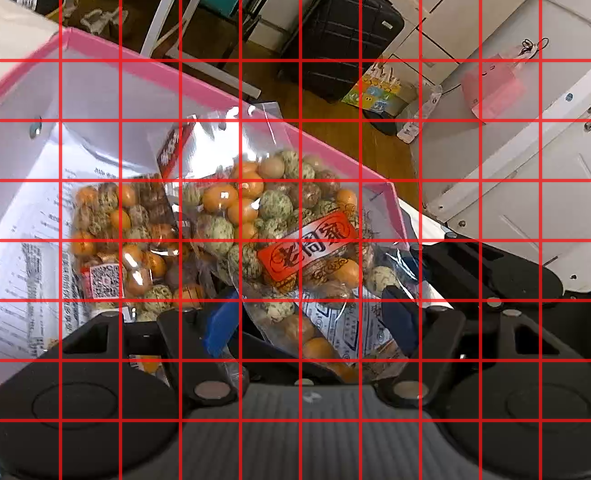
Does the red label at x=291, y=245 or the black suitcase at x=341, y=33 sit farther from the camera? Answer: the black suitcase
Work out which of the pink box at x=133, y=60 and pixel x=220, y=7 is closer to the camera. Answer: the pink box at x=133, y=60
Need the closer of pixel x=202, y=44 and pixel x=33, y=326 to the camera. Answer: pixel x=33, y=326
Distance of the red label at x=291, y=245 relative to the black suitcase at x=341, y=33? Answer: approx. 50.2 inches
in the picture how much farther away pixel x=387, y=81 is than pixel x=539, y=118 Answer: approx. 19.2 inches
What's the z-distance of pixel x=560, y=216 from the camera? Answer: approx. 50.0 inches
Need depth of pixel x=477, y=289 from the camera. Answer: approx. 4.6 inches
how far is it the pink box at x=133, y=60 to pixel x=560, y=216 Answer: approx. 69.4 inches
